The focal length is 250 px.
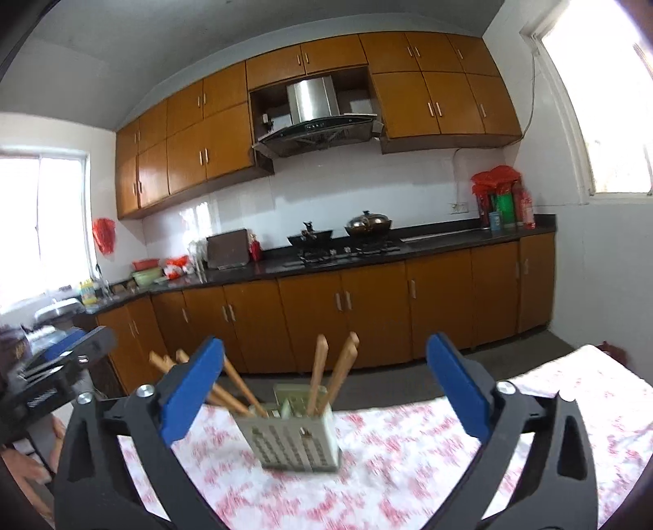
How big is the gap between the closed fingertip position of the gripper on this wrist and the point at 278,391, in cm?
26.5

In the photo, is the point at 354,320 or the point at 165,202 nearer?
the point at 354,320

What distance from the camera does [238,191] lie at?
2067 mm

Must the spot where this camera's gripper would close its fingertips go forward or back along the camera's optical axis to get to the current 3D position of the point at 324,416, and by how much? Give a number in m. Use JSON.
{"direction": "forward", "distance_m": 0.139}

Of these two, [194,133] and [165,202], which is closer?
[194,133]

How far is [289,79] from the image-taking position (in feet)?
4.865

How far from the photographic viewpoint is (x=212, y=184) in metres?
1.839

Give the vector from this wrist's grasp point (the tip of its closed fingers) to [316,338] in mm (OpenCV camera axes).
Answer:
(-65, 430, 1423)

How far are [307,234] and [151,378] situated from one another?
1685 mm

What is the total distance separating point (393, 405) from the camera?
1.201 m

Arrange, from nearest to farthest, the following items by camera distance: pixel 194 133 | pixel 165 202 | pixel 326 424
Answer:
pixel 326 424, pixel 194 133, pixel 165 202

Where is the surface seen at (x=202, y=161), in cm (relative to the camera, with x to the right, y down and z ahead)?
(-95.7, -79.9, 166.4)

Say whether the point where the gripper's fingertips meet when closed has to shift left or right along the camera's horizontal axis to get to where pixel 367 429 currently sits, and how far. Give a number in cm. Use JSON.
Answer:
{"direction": "right", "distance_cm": 7.3}

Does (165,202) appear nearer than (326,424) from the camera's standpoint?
No

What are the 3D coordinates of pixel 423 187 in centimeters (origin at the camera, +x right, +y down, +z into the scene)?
(78.2, -62.2, 186.1)

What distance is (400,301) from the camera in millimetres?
1446

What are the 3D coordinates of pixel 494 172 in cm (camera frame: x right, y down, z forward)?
(136.9, -75.7, 162.5)

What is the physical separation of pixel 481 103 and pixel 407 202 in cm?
103.8

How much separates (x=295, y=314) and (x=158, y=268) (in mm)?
1616

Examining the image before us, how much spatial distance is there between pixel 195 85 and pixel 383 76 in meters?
1.572

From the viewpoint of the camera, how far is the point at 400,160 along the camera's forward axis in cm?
185.2

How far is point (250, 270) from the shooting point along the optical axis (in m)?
1.754

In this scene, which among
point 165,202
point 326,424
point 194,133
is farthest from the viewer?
point 165,202

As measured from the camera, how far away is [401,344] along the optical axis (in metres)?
1.493

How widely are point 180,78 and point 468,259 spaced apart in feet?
9.338

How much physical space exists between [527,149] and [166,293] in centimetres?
302.1

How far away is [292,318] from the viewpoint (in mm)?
1547
